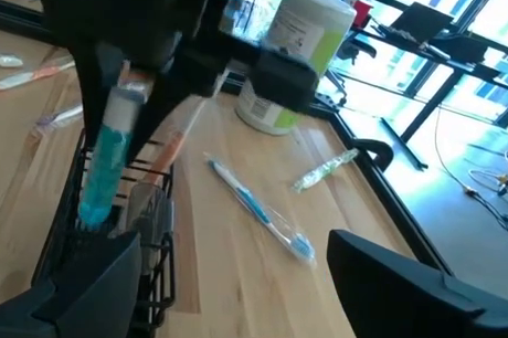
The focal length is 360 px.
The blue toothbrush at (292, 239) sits 323 mm from the gripper's fingertips.
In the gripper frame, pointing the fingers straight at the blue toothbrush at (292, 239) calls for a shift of 87 mm right and 154 mm down.
